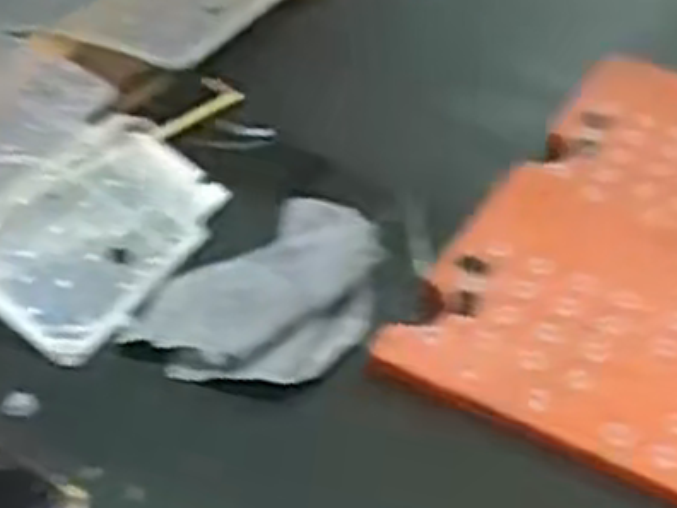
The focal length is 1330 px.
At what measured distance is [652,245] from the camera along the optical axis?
0.59 metres

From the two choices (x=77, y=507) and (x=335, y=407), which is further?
(x=335, y=407)

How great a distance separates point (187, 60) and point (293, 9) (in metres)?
0.14

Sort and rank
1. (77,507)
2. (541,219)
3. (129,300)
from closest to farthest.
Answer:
(77,507)
(129,300)
(541,219)

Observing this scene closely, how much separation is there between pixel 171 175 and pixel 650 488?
0.23 meters

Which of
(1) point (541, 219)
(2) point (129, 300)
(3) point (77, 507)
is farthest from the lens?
(1) point (541, 219)

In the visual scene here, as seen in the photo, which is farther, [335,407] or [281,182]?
[281,182]

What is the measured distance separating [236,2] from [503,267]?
0.579ft

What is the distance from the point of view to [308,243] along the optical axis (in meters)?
0.54

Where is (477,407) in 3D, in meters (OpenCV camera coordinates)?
(0.051, 0.056, 0.490)

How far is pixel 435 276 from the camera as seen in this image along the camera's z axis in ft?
1.80

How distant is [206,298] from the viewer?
1.716 ft

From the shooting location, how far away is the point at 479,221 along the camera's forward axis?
0.58 m

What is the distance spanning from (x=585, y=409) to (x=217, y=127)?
0.22 metres

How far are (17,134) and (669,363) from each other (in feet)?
0.91

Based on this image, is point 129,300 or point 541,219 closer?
point 129,300

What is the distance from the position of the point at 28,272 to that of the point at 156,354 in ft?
0.21

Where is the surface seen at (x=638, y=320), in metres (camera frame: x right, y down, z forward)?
(0.119, 0.027, 0.544)

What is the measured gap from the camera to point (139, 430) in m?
0.47

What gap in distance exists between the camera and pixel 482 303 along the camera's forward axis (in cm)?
54.2

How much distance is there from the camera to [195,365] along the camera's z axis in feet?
1.63

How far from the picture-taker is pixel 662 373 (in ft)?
1.71

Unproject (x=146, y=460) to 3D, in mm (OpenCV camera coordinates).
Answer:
(-68, 74, 467)
